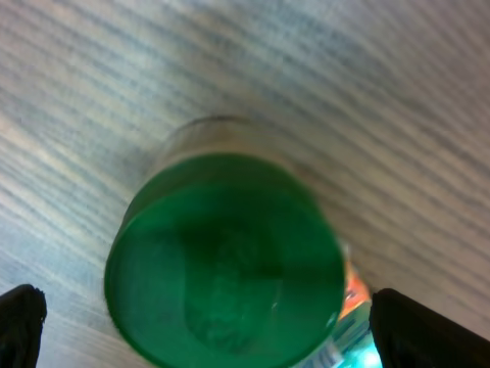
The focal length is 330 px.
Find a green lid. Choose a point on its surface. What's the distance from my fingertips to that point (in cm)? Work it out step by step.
Where the fingertips would meet: at (213, 304), depth ≈ 9.5 cm
Green lid: at (225, 280), depth ≈ 7.9 cm
Ahead = object depth − fingertip depth = 7.9 − 9.5 = -1.6 cm
Right of the fingertips ≈ 0.3 cm
Down from the fingertips ≈ -1.2 cm
Total distance = √(ahead² + right² + down²) = √((-1.6)² + 0.3² + (-1.2)²) = 2.0 cm
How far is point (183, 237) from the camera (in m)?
0.077
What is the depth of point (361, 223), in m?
0.175
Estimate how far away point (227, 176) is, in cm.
7.8
